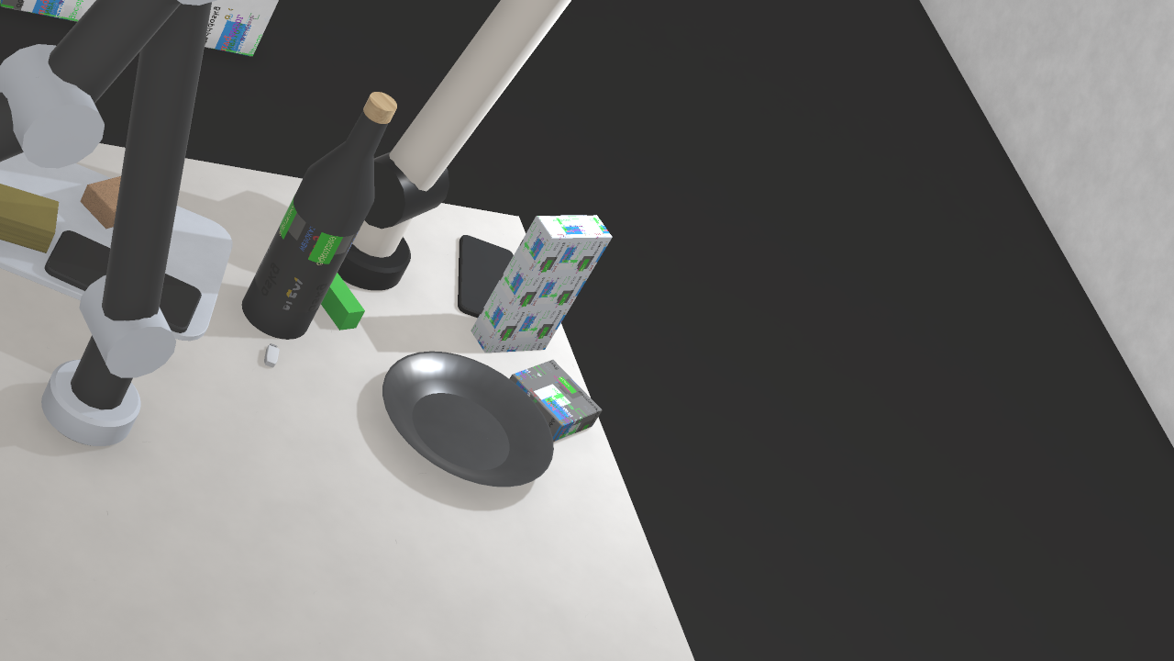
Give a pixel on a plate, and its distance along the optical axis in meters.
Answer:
(468, 419), 2.735 meters

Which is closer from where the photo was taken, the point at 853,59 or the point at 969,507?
the point at 969,507

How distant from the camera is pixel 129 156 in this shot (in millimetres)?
2239

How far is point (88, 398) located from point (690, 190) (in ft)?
8.93

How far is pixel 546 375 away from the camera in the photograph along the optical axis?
281.6 centimetres

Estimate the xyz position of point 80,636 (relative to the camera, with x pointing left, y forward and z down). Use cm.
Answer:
(45.2, 226.6, 27.3)

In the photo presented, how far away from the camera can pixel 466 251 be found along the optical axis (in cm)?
295.7

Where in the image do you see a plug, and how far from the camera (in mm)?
[271,355], 2659 mm

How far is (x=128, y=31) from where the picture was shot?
2065 mm

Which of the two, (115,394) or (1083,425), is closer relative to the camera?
(115,394)

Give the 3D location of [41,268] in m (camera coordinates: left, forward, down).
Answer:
(0.540, 2.514, -0.061)

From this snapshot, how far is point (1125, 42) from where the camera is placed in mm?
5480

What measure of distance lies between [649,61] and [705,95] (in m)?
0.14

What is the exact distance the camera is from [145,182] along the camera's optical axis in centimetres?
224.8

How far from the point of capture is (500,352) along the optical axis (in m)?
2.85

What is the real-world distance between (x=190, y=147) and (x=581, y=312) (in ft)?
2.47

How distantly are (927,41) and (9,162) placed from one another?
3.73 m

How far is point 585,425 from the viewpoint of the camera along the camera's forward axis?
9.227 ft
